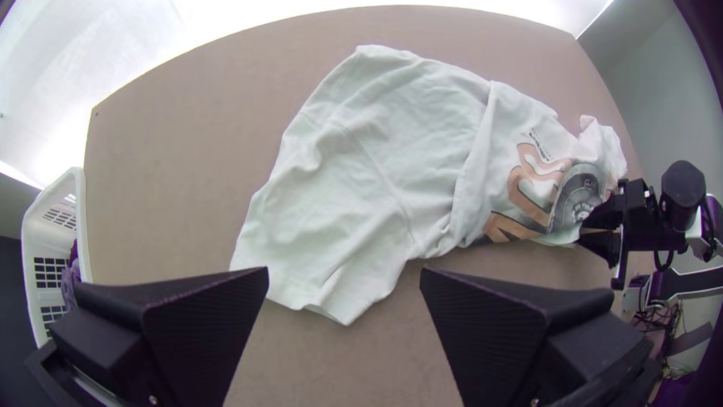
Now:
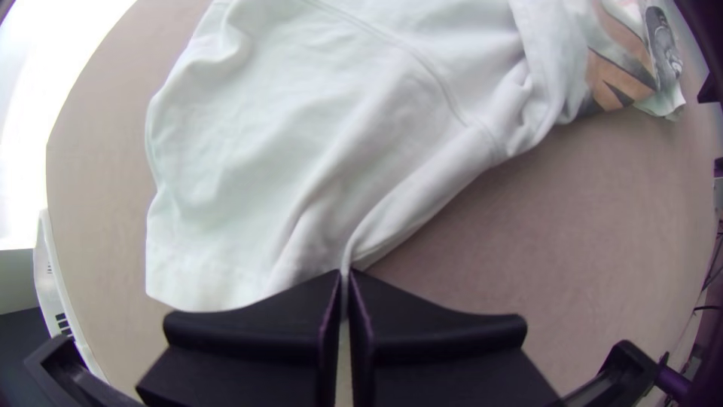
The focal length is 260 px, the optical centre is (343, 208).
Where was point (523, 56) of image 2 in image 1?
[451, 212]
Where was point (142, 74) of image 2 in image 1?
[234, 127]
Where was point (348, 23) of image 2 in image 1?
[374, 173]
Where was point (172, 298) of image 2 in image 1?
hidden
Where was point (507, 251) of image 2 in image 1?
[414, 298]
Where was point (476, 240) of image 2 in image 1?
[401, 289]
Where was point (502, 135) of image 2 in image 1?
[425, 251]
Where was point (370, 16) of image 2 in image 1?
[385, 172]
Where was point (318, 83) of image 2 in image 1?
[352, 202]
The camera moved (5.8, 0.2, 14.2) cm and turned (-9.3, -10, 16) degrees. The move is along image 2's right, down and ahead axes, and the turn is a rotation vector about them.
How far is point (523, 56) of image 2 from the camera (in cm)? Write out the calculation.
In image 1: (451, 212)
Lens distortion: too large to triangulate
Estimated depth ≈ 9.3 cm
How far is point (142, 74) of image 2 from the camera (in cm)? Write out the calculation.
In image 1: (234, 127)
Lens distortion: too large to triangulate
Estimated depth ≈ 14.8 cm
